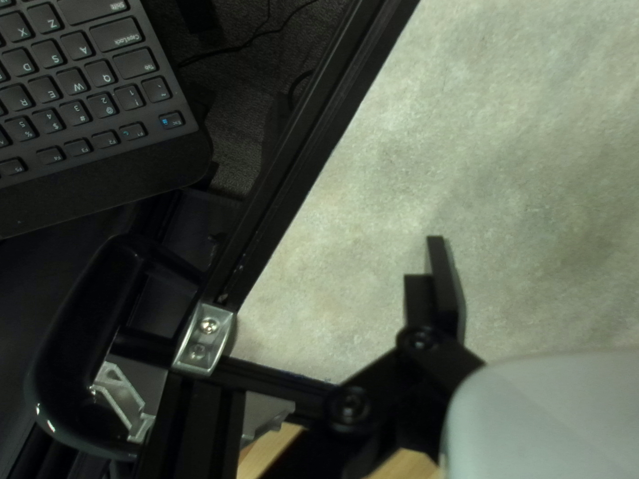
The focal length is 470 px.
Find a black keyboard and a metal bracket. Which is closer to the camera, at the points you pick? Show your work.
Black keyboard: pixel (60, 98), depth ≈ 31.6 cm
Metal bracket: pixel (204, 338), depth ≈ 23.9 cm
Comparison: 23.9 < 31.6
Answer: metal bracket
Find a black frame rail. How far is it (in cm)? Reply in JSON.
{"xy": [307, 160], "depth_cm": 20.5}
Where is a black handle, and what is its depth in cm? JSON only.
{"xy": [77, 328], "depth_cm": 26.9}
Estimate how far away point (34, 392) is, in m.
0.230
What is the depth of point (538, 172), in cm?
23.0
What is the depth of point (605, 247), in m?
0.265
